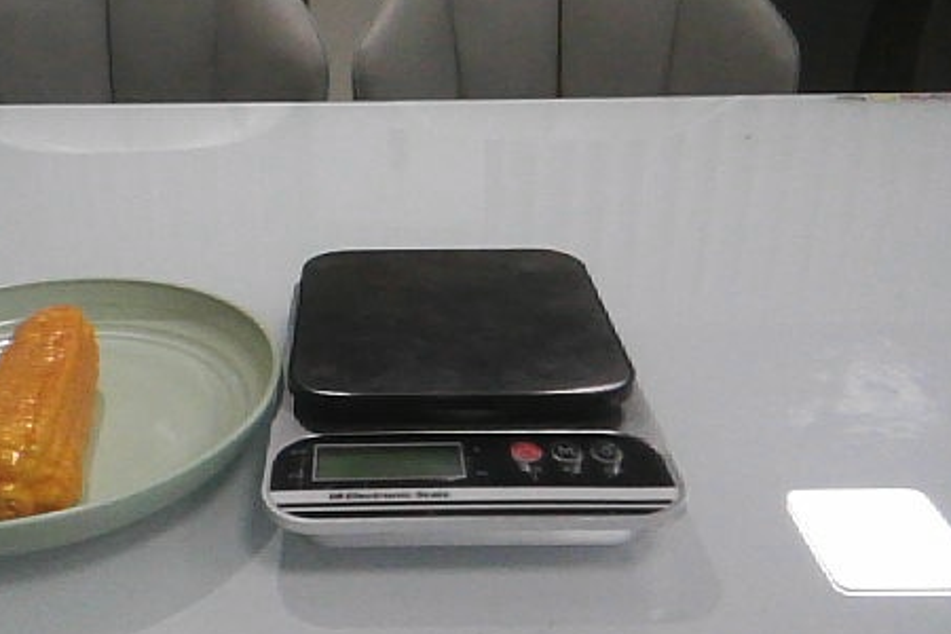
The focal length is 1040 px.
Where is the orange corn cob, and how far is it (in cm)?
(26, 436), 35.1 cm
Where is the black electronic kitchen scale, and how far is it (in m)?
(446, 396), 0.397 m
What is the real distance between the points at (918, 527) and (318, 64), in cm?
85.3
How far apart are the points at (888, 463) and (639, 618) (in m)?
0.15
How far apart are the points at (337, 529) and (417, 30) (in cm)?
89.7
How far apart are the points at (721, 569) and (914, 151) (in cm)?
58.0
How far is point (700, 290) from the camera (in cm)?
57.5
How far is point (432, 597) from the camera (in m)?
0.35
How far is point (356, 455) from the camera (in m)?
0.38
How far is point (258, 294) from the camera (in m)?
0.58
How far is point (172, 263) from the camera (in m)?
0.62
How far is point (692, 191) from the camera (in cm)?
72.6
